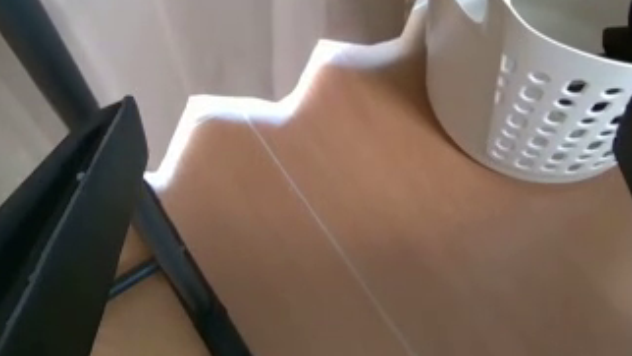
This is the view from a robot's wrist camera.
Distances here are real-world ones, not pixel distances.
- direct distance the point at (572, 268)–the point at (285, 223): 368 mm
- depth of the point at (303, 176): 871 mm
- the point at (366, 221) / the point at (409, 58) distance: 273 mm
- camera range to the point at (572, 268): 806 mm
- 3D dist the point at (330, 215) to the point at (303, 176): 68 mm
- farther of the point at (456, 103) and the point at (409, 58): The point at (409, 58)
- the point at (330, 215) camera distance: 845 mm
